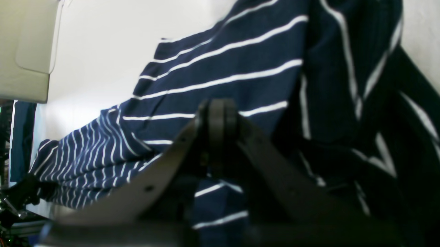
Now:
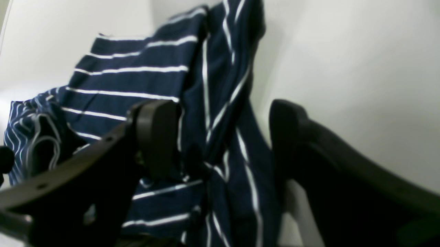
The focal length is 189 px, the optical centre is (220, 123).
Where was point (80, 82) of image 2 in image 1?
[144, 88]
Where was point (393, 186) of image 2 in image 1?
on the gripper
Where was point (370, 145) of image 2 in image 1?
out of view
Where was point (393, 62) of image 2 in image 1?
out of view
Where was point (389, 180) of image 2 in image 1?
on the gripper
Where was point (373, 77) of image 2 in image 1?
out of view
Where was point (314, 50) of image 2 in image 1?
out of view
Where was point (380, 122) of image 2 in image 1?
out of view
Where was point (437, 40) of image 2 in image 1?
out of view
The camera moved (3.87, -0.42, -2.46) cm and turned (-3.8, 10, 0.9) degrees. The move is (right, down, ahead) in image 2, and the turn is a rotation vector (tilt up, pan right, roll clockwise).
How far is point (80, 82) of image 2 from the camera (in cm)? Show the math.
Same point in image 1: (144, 88)
Lens distortion: small
Corrected for the turn = (144, 88) rotated by (3.8, -10, -0.9) degrees = (100, 72)
Parallax in x = 100 − 80 = 20 px
Pixels from centre = 100 − 220 = -120 px
Depth = (focal length × move right − pixels from centre × move ahead) / parallax = (189 × 3.87 − (-120) × (-2.46)) / 20 = (731.43 − 295.2) / 20 = 436.23 / 20 = 21.8 cm
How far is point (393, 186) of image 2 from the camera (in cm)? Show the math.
Same point in image 1: it moves with the camera, so can't triangulate
Depth by eye ≈ 5.1 cm
